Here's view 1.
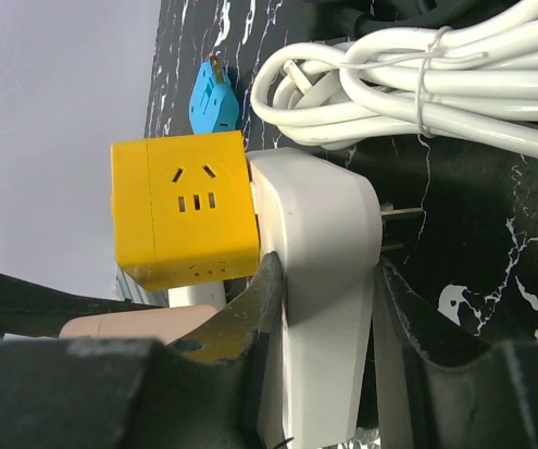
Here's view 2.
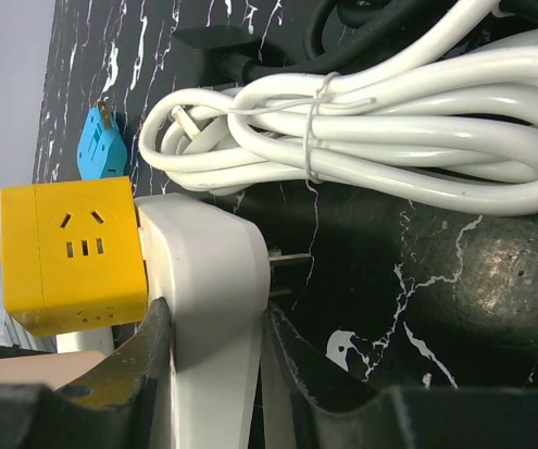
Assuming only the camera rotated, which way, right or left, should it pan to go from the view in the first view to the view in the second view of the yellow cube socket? Right
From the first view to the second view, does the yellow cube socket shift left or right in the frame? Left
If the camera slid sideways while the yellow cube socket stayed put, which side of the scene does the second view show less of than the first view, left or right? Left
